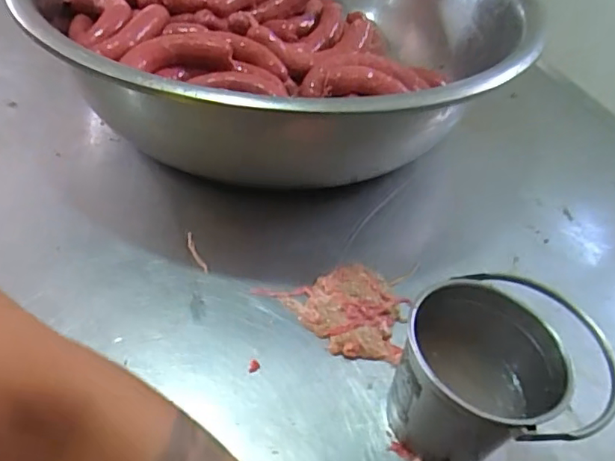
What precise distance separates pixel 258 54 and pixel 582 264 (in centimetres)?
51.9

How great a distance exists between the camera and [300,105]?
54.7 cm

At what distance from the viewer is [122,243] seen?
2.245 ft

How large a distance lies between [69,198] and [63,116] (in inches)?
6.91

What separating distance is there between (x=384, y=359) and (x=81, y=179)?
0.481 meters

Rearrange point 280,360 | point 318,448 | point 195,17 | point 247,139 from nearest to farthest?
1. point 318,448
2. point 280,360
3. point 247,139
4. point 195,17

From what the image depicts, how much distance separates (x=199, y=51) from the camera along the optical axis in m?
0.729

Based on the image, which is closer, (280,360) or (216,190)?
(280,360)

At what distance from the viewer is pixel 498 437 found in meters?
0.491

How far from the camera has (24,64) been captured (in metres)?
0.868

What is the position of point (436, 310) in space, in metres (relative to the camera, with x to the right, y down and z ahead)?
(0.127, 0.079, 0.563)

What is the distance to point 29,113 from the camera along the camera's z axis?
0.836 m

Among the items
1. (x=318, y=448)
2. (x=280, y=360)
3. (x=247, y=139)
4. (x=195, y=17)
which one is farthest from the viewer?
(x=195, y=17)

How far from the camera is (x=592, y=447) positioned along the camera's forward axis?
0.582m

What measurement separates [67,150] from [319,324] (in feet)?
1.552

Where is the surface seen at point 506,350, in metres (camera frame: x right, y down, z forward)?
(0.182, 0.110, 0.531)

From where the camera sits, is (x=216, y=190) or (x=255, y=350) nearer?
(x=255, y=350)

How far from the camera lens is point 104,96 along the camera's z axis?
2.283ft

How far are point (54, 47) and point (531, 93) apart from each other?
2.693 feet

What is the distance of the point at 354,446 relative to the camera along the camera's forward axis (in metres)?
0.545

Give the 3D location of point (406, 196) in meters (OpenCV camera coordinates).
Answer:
(0.144, -0.052, 0.823)

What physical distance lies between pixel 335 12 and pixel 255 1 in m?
0.170

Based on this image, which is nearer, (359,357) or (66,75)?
(359,357)
